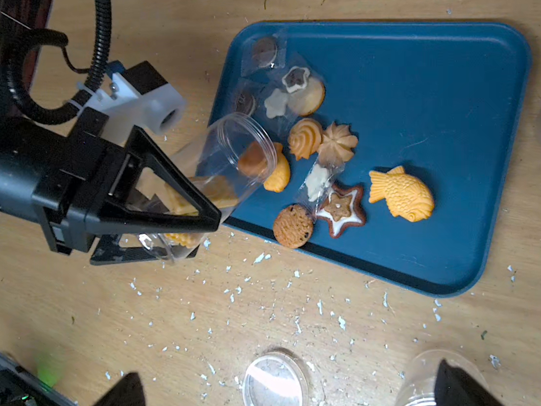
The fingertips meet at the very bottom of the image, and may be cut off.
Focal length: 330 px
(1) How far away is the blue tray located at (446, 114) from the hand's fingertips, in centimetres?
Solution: The Euclidean distance from the gripper fingertips to the blue tray located at (446, 114) is 27.0 centimetres.
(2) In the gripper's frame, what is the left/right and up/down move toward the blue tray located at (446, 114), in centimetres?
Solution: To line the gripper up with the blue tray located at (446, 114) in its own frame, it should move 13.8 centimetres right and 2.2 centimetres up.
